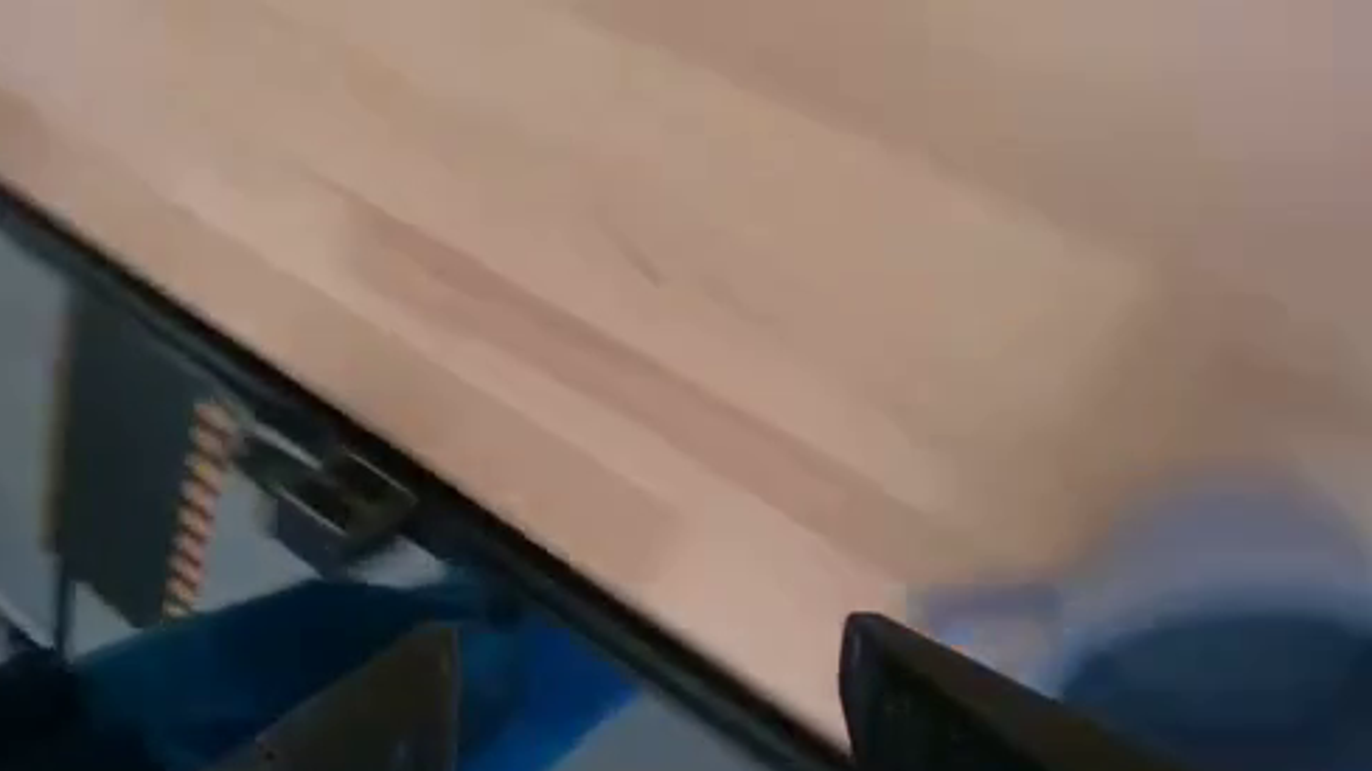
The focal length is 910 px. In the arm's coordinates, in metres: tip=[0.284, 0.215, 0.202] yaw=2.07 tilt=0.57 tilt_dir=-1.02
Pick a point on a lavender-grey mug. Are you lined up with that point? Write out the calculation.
Lavender-grey mug: at (1244, 651)
Where the gripper would land: (979, 347)
Offset right in the picture ≈ 0.085 m
Offset up in the picture ≈ -0.077 m
Picture right, in the arm's axes = (cos(yaw), sin(yaw)) = (cos(2.07), sin(2.07)) = (-0.479, 0.878)
Picture up, in the arm's axes = (-sin(yaw), cos(yaw)) = (-0.878, -0.479)
Move = offset right · picture right + offset up · picture up = 0.085 · (-0.479, 0.878) + (-0.077) · (-0.878, -0.479) = (0.027, 0.112) m
Target = tip + move = (0.284, 0.215) + (0.027, 0.112) = (0.311, 0.327) m
Length of the move = √(0.027² + 0.112²) = 0.115 m
Lined up (within 0.02 m)? 0.115 ≥ 0.02, so no
